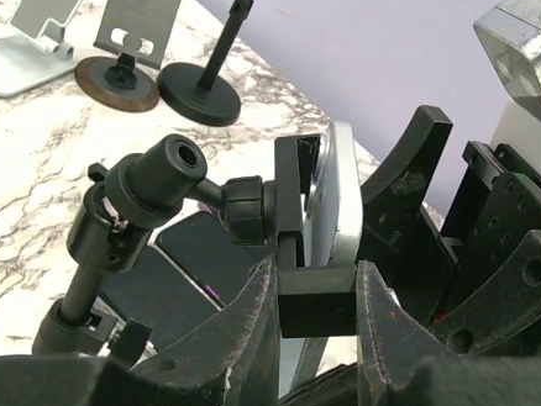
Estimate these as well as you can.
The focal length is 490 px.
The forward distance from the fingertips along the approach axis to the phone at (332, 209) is 1.3 cm.
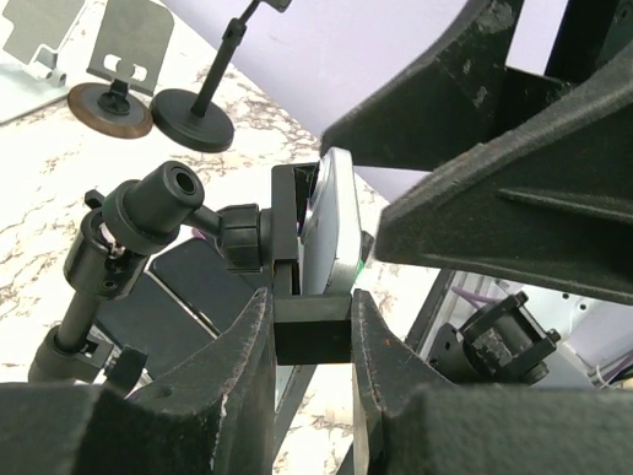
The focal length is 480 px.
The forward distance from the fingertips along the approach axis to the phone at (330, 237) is 1.2 cm.
